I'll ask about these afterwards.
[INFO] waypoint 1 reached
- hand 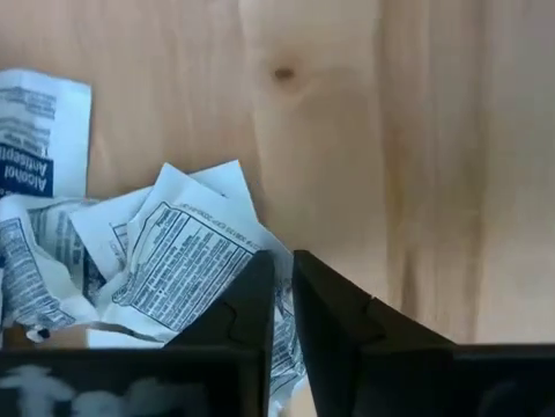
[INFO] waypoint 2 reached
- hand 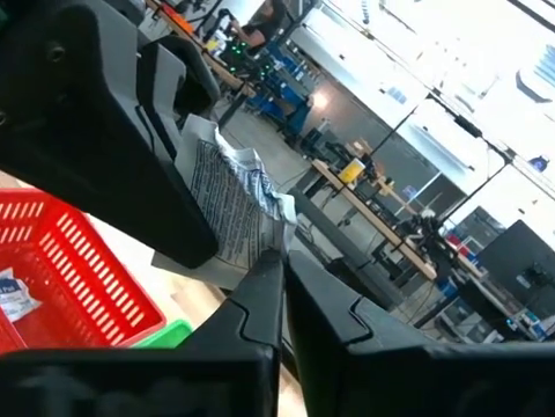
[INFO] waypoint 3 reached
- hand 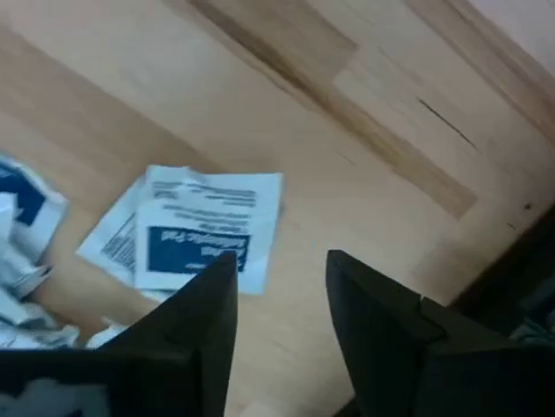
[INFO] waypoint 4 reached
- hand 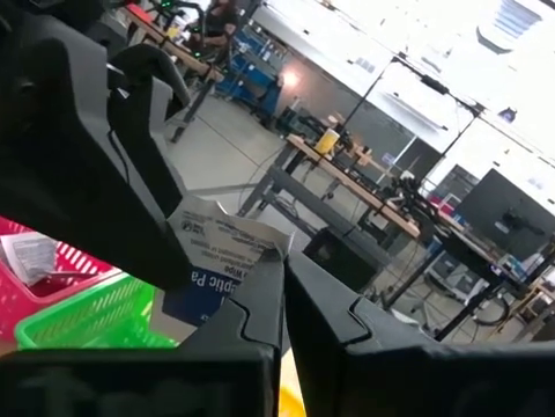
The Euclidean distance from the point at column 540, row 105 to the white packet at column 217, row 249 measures 446.1 cm.
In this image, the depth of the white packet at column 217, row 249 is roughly 13.4 cm.
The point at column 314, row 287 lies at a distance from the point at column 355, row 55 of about 462.3 cm.
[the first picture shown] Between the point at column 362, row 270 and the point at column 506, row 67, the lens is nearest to the point at column 506, row 67.
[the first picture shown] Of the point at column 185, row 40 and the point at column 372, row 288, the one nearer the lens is the point at column 185, row 40.
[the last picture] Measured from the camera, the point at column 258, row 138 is 479.4 cm away.
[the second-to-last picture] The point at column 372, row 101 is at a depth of 12.9 cm.
